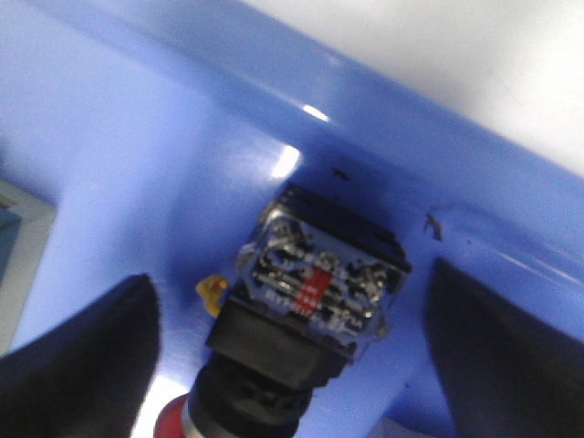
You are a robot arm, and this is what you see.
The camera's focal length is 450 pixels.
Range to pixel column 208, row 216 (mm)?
131 mm
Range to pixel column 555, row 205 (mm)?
95 mm
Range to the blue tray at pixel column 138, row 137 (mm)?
129 mm
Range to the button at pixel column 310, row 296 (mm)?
99 mm
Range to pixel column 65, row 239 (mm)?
139 mm
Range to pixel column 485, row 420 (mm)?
87 mm
